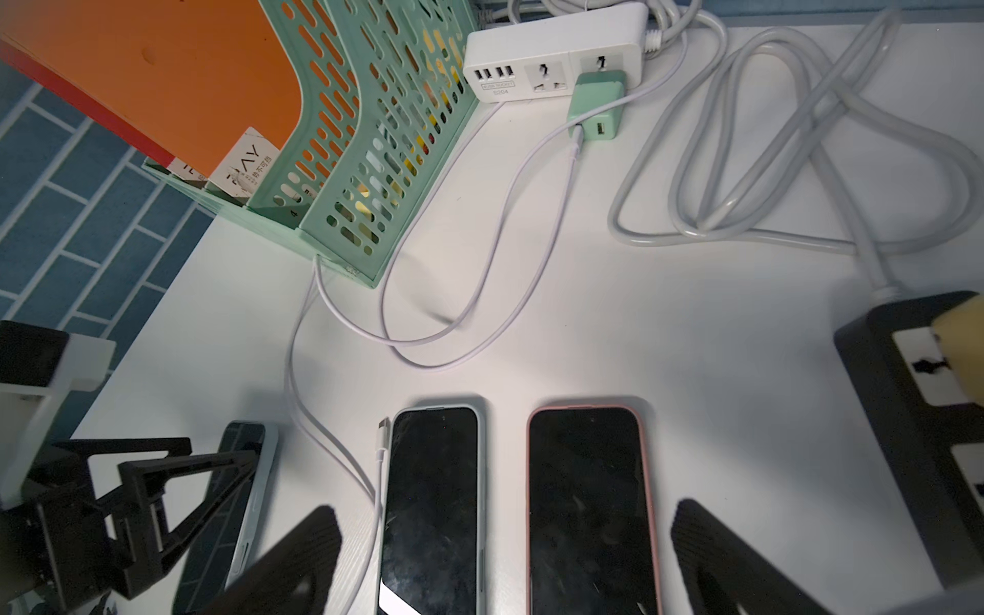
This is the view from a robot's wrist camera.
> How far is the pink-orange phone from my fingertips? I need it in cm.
13.8cm
